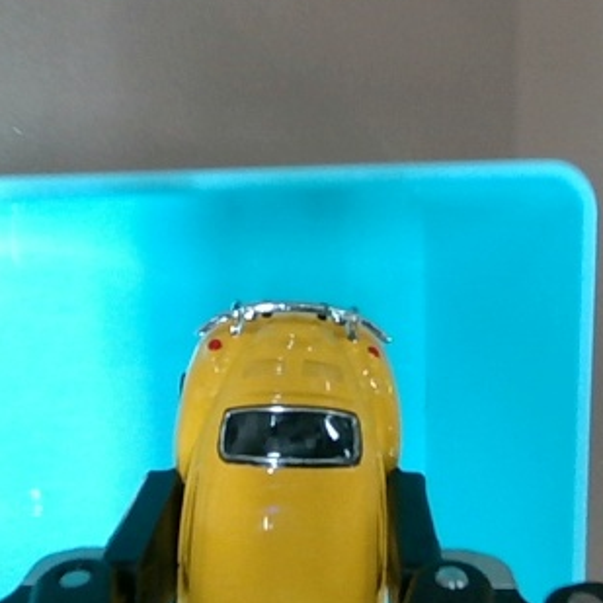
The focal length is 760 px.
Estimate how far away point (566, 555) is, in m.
0.217
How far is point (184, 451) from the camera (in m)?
0.151
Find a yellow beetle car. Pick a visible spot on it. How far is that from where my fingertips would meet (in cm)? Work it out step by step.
Where the fingertips would meet: pixel (282, 514), depth: about 16.4 cm
Yellow beetle car: pixel (287, 420), depth: about 14.1 cm
Forward = object depth - fingertip depth = 14.1 - 16.4 = -2.3 cm
Right of the fingertips: about 0.2 cm
Down from the fingertips: about -2.7 cm
Straight-line distance = sqrt(forward^2 + right^2 + down^2) = sqrt((-2.3)^2 + 0.2^2 + (-2.7)^2) = 3.6 cm
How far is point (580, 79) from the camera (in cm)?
31.5
